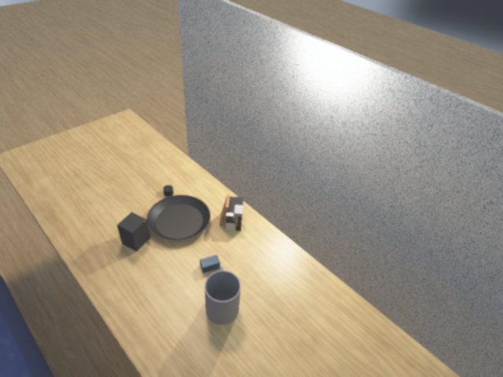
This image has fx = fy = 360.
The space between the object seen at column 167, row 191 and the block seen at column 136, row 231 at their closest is 0.166 metres.
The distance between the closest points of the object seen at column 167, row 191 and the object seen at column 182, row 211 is 0.020 metres.
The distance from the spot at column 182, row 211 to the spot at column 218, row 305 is 0.409 metres.
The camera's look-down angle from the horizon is 43 deg.
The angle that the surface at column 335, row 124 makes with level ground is 90 deg.
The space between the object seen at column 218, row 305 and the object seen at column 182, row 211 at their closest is 0.162 metres.
